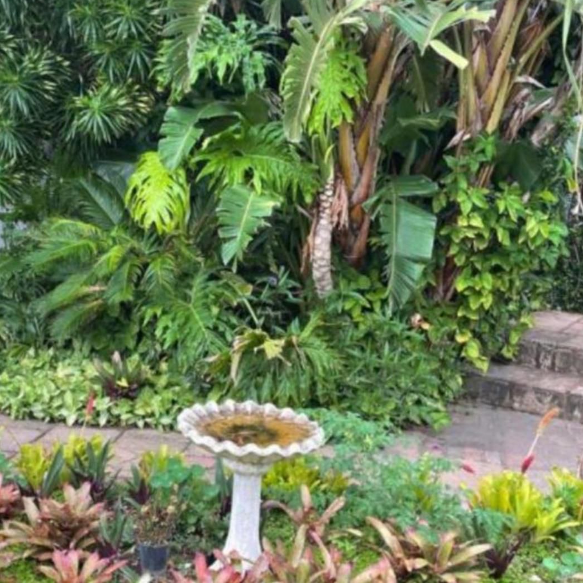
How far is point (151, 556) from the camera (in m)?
2.81
